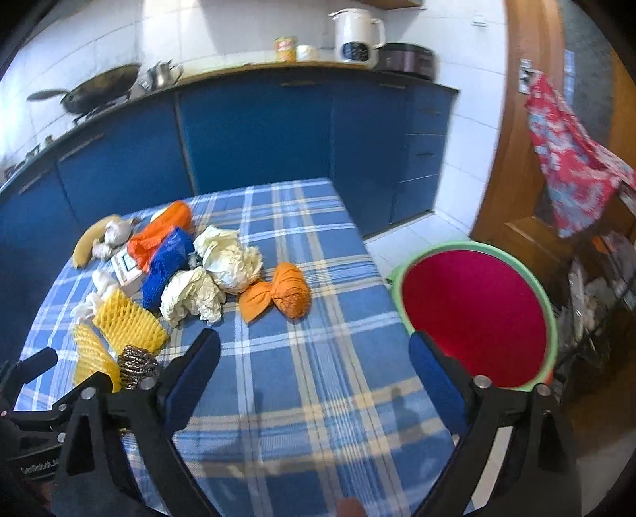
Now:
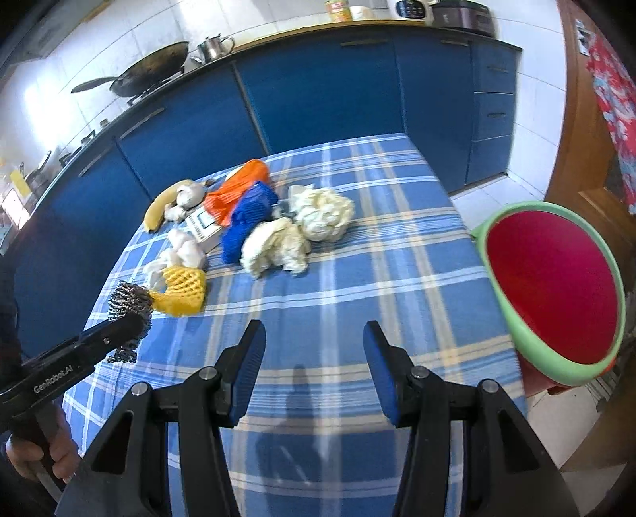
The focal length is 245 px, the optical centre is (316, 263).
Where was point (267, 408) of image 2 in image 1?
[194, 453]
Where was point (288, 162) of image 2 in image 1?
[212, 205]
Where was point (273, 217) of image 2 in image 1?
[190, 266]
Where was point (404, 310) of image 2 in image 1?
[316, 358]
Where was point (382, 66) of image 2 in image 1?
[317, 108]
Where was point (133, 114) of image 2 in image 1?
[75, 136]
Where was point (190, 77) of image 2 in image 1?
[132, 105]
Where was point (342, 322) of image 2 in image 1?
[256, 371]
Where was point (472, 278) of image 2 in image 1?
[385, 324]
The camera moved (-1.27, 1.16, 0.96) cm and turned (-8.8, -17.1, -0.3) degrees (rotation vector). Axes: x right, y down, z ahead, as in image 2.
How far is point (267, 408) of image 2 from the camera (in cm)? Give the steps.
In image 1: (194, 453)
Lens distortion: too large to triangulate
Depth ≈ 15.3 cm
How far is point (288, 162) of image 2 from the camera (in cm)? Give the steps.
In image 1: (212, 205)
Lens distortion: too large to triangulate
Depth ≈ 39.1 cm
